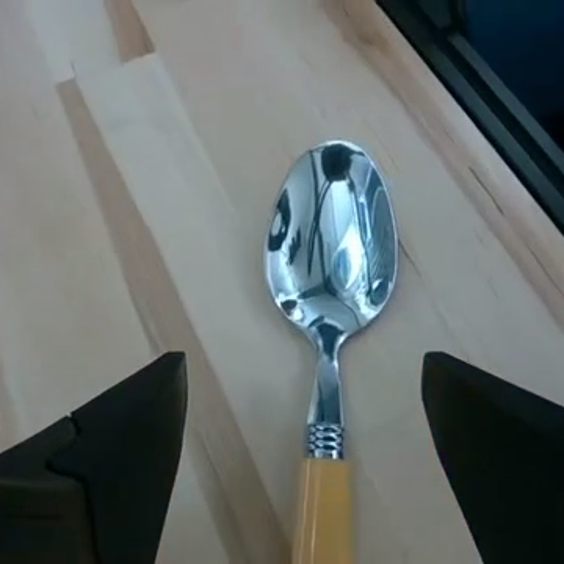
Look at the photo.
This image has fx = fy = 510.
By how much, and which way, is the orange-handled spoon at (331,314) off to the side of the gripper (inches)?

Right by 0.4 inches

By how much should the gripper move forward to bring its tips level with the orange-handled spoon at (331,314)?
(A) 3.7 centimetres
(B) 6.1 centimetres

(A)

